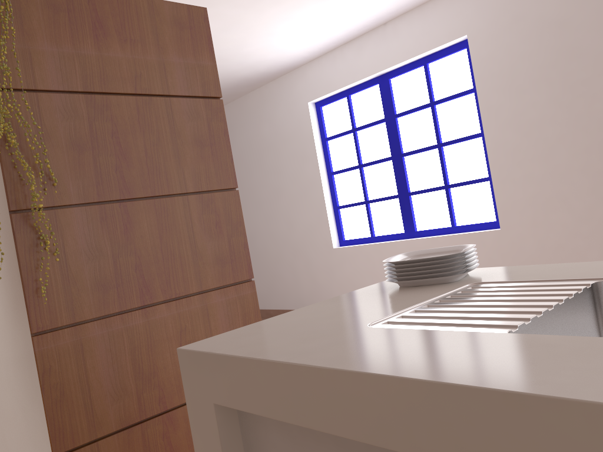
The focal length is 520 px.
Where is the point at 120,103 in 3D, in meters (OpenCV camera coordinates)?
(-0.68, -0.46, 1.96)

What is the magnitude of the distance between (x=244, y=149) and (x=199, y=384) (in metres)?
5.03

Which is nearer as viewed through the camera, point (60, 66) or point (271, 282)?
point (60, 66)

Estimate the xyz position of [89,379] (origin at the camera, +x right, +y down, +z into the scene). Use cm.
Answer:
(-72, 52, 177)

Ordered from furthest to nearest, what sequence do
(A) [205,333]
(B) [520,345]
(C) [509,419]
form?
1. (A) [205,333]
2. (B) [520,345]
3. (C) [509,419]

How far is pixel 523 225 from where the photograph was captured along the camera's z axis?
366 centimetres

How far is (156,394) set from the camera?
1923mm

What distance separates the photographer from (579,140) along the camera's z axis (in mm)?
3322

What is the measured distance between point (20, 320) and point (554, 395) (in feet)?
5.68

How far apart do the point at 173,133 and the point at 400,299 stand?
1291 mm

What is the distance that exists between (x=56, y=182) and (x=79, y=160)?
0.43 ft

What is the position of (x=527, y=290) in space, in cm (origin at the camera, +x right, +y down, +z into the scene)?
(46, 13, 106)

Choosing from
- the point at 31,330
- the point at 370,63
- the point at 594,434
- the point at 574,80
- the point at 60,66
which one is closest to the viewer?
the point at 594,434

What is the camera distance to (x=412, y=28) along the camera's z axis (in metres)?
4.10

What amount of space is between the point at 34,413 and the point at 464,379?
5.54ft

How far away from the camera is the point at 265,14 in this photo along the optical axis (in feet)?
12.1

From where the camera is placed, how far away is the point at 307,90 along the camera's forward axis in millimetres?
5035

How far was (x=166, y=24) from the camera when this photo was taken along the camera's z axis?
2126 mm

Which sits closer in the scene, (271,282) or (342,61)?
(342,61)

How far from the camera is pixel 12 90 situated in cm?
166

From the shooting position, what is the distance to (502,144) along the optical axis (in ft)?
12.1

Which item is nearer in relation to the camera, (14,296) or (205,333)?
(14,296)

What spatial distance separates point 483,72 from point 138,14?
2579 mm
